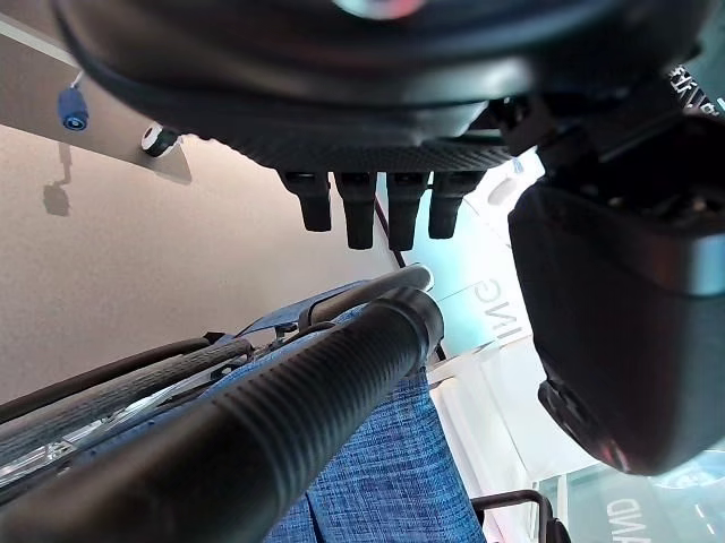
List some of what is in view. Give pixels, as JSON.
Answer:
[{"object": "ribbed grip", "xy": [284, 420]}]

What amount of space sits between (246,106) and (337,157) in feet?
0.079

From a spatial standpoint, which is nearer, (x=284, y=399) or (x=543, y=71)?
(x=543, y=71)

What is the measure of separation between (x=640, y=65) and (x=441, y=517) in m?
0.175

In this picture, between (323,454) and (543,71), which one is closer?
(543,71)

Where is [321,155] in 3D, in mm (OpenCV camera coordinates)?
(-12, -27, 72)

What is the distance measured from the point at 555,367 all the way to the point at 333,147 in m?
0.063

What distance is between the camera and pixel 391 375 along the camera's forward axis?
9.5 cm

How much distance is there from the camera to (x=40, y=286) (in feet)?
2.027

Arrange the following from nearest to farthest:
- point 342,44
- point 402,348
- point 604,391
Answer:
point 342,44 → point 604,391 → point 402,348

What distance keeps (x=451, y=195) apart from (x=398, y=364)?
0.065 m

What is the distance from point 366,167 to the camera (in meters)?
0.081

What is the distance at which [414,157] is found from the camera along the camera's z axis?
7.5cm

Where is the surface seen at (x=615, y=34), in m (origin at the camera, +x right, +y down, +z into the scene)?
(0.030, -0.032, 0.043)

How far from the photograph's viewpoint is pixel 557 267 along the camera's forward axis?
5.9cm

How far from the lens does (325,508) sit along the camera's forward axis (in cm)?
18.4

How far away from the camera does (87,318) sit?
65.9 cm

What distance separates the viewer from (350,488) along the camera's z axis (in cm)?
17.5
